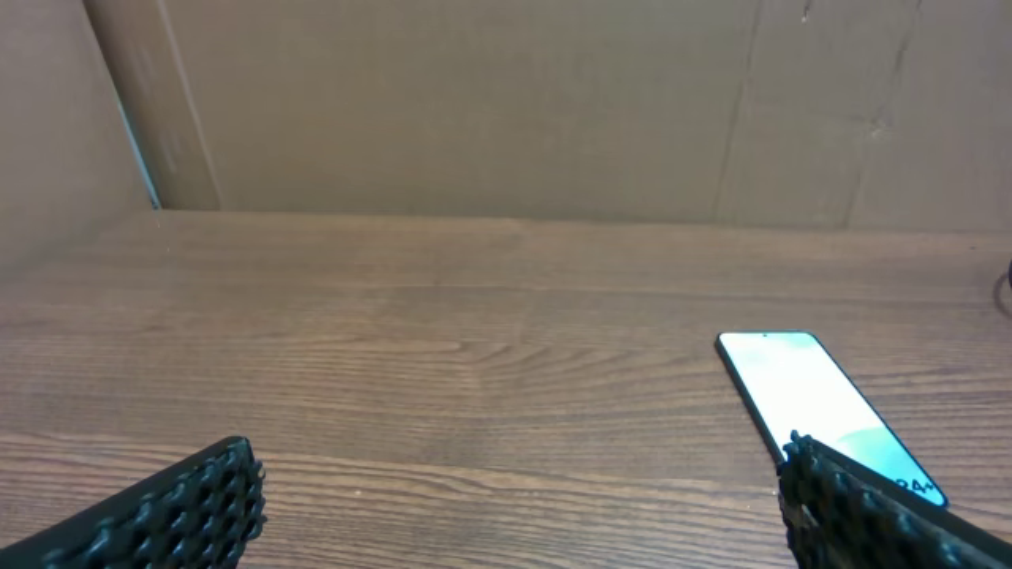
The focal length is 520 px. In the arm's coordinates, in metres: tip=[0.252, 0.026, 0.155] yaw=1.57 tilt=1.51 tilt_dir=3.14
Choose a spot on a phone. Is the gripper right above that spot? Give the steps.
Phone: at (802, 397)
Going straight down, the gripper lands: below the image
Offset right in the image: about 0.196 m
Offset up in the image: about 0.189 m
Image right, in the arm's axes = (cos(yaw), sin(yaw)) = (cos(1.57), sin(1.57)) = (0.001, 1.000)
Image up, in the arm's axes = (-sin(yaw), cos(yaw)) = (-1.000, 0.001)
Move = offset right * image right + offset up * image up = 0.196 * (0.001, 1.000) + 0.189 * (-1.000, 0.001) = (-0.189, 0.196) m
Goal = tip + move = (0.252, 0.026) + (-0.189, 0.196) = (0.063, 0.222) m
Length of the move = sqrt((-0.189)^2 + 0.196^2) = 0.272 m
Lined up (within 0.02 m)? 0.272 >= 0.02, so no
